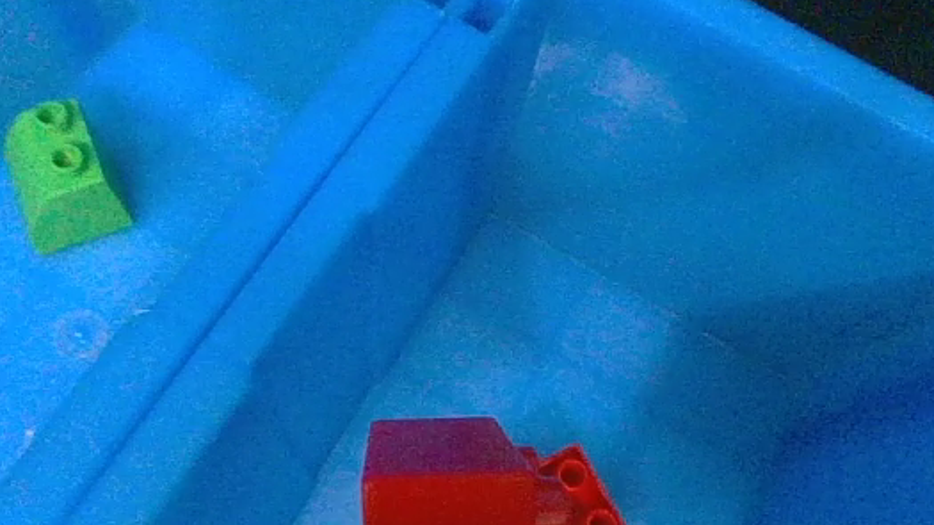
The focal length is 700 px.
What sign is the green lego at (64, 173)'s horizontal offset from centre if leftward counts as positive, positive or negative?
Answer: positive
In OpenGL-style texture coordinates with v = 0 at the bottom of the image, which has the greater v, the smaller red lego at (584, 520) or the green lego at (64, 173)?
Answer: the green lego
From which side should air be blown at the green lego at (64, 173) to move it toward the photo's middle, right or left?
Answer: left
